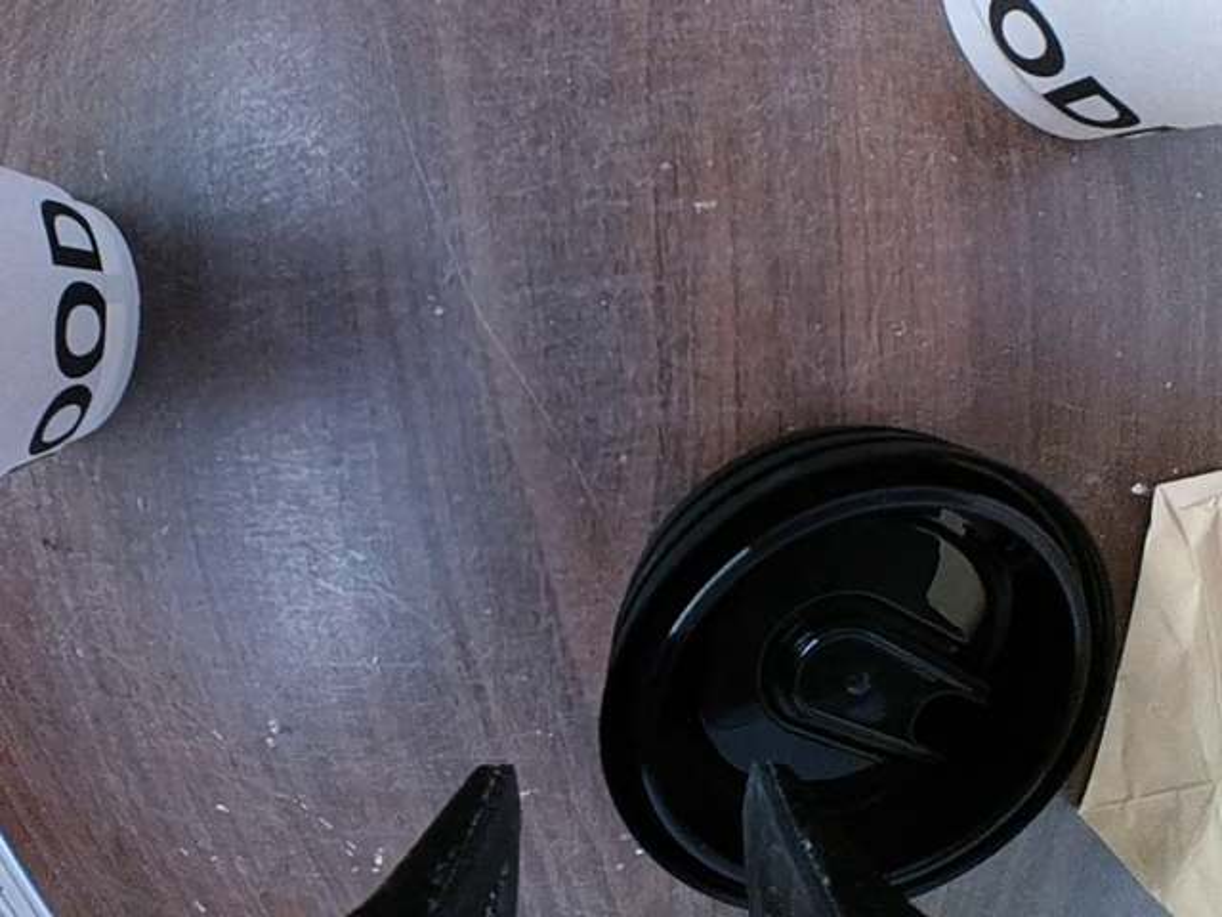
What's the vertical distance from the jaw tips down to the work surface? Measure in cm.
4 cm

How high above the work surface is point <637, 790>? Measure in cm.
4 cm

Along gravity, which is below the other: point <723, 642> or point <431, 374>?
point <431, 374>

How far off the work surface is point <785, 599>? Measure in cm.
3 cm

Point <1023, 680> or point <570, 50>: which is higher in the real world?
point <1023, 680>

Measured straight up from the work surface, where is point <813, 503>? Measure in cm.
4 cm

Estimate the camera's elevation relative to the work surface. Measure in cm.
13 cm

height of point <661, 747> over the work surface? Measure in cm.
4 cm

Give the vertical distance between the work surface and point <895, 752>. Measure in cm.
3 cm

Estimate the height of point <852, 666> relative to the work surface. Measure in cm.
3 cm

